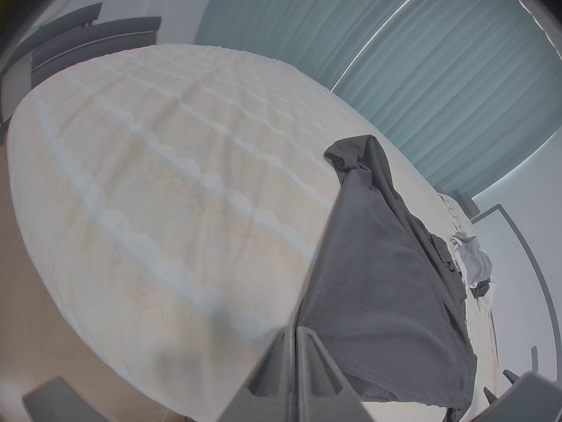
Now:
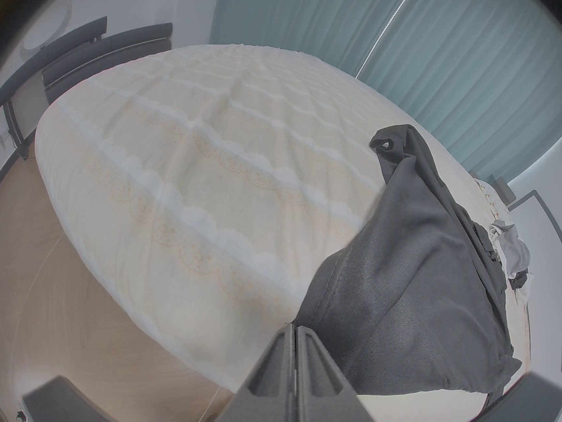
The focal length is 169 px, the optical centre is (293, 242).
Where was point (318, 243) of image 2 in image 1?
[232, 252]
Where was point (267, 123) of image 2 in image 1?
[210, 128]
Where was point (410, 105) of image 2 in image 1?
[382, 120]
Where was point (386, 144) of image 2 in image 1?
[338, 154]
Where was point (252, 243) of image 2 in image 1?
[161, 250]
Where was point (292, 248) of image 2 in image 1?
[201, 256]
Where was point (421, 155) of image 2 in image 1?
[377, 166]
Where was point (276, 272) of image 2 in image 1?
[180, 280]
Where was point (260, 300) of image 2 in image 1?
[161, 308]
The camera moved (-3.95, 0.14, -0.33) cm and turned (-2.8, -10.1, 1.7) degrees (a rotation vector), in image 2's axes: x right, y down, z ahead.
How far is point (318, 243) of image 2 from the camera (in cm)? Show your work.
Match in image 1: (232, 252)
Lens distortion: small
With the camera's turn undone = (232, 252) rotated by (2.8, 10.1, -1.7) degrees = (264, 245)
Parallax in x = 264 − 318 = -54 px
Pixels from centre = 264 − 293 = -29 px
Depth = (focal length × move right − pixels from centre × move ahead) / parallax = (169 × (-3.95) − (-29) × (-0.33)) / (-54) = (-667.55 − 9.57) / (-54) = -677.12 / (-54) = 12.5 cm
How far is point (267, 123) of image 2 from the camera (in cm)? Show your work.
Match in image 1: (210, 128)
Lens distortion: too large to triangulate
Estimated depth ≈ 16.9 cm
